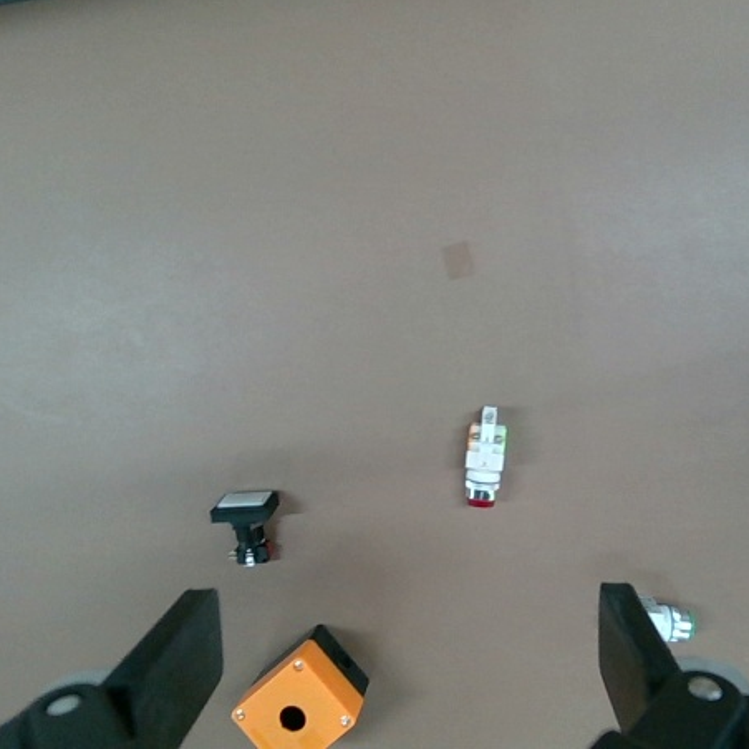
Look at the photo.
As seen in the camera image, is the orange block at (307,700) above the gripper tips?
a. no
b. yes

a

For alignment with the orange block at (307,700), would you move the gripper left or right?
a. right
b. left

b

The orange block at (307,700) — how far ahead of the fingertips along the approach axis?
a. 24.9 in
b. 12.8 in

b

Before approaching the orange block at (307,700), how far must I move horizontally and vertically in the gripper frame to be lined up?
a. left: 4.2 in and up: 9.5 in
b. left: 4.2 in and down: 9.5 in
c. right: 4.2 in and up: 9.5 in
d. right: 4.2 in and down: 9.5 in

b

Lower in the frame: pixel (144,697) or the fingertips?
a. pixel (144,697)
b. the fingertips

a

